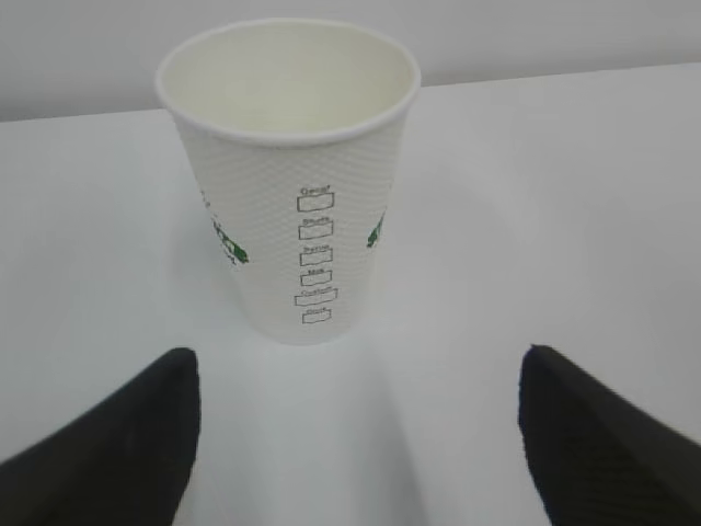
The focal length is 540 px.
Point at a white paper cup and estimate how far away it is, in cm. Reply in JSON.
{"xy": [288, 109], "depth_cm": 23.0}
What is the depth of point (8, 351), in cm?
23.1
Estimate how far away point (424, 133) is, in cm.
37.0
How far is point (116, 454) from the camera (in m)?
0.078
